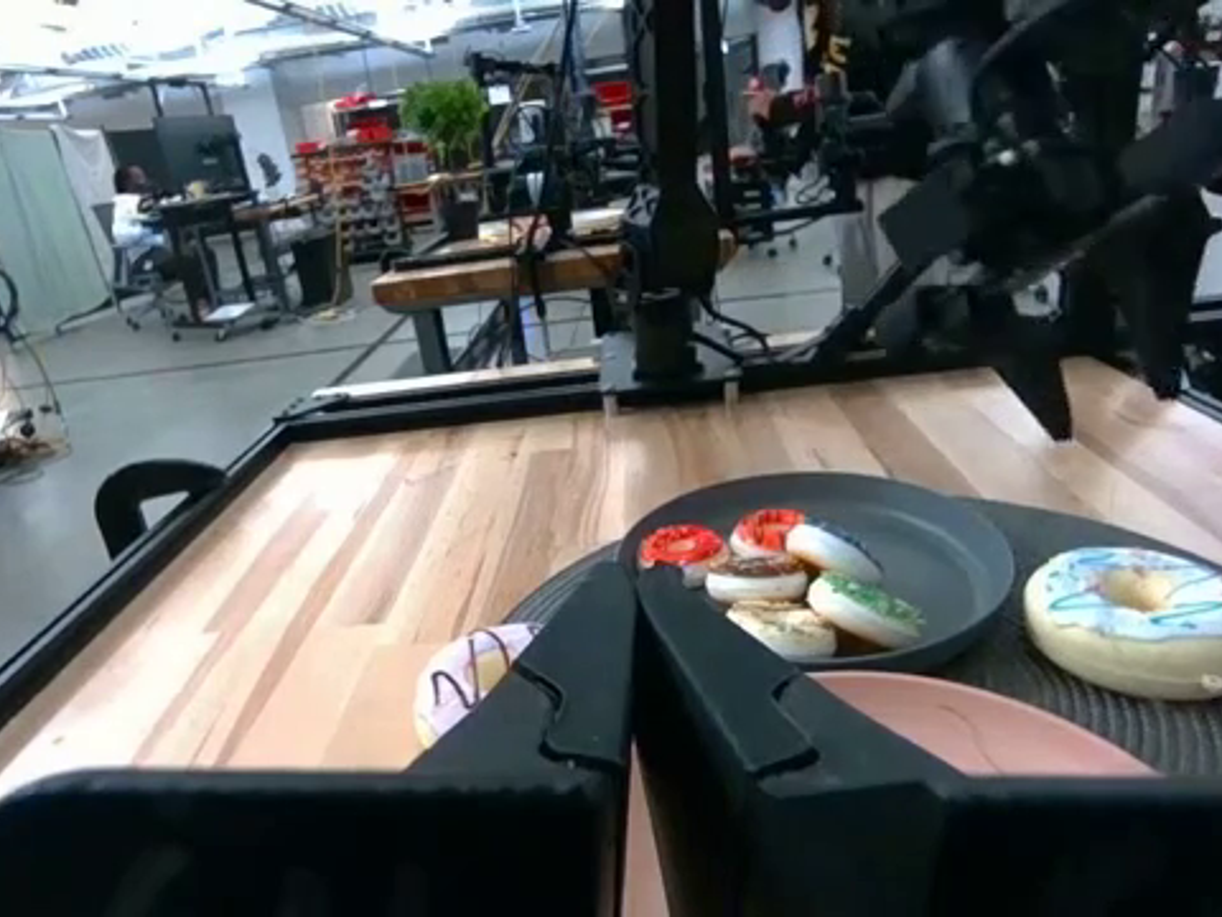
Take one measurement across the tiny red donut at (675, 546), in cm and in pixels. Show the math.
Actual size: about 4.5 cm
Edge pixels: (639, 547), (720, 542)
Apparent size = sqrt((720 - 639)^2 + (547 - 542)^2) = 81 px
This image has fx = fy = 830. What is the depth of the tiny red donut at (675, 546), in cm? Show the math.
Distance from the camera = focal length * actual size / apparent size = 830 * 4.5 / 81 = 46.1 cm
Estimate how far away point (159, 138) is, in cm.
446.4
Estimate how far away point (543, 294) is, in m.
1.645
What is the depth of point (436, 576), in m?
0.504
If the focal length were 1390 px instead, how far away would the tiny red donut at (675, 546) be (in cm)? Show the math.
Distance from the camera = focal length * actual size / apparent size = 1390 * 4.5 / 81 = 77.2 cm
